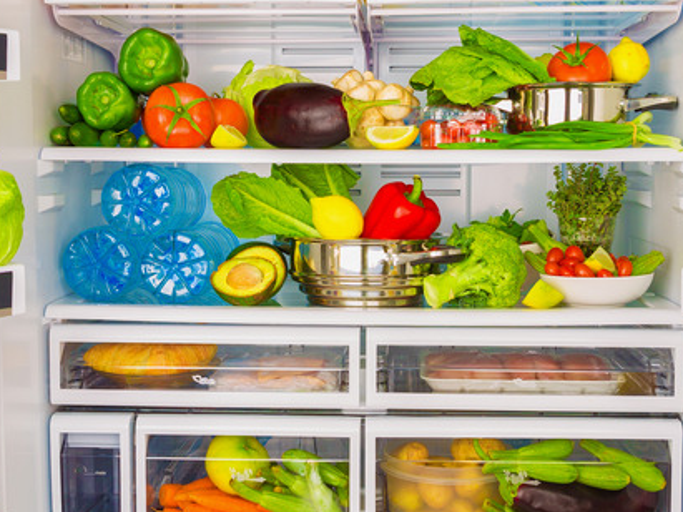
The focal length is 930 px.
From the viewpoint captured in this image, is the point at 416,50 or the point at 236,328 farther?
the point at 416,50

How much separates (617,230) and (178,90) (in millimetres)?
1350

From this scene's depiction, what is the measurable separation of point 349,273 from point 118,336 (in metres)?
0.55

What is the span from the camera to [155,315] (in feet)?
7.02

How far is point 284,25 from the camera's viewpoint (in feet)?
7.90

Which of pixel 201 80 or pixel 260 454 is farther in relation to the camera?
pixel 201 80

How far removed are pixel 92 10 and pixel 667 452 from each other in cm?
167

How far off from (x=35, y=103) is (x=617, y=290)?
1.39 metres

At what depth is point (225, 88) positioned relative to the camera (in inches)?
100.0

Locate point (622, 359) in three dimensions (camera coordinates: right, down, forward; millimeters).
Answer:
(656, 242, 2170)

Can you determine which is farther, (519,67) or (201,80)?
(201,80)

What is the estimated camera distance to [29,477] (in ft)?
6.83

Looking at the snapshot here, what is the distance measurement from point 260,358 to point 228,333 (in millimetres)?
120

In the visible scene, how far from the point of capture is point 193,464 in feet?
7.34

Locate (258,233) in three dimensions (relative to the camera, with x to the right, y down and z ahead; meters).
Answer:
(-0.21, -0.06, 2.36)

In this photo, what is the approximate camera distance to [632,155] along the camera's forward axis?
6.60 ft

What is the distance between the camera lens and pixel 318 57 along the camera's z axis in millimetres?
2640

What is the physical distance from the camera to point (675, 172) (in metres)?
2.16

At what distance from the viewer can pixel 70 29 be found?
2279mm

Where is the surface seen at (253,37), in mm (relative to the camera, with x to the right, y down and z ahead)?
(-241, -599, 2541)

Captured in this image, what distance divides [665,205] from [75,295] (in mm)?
1490
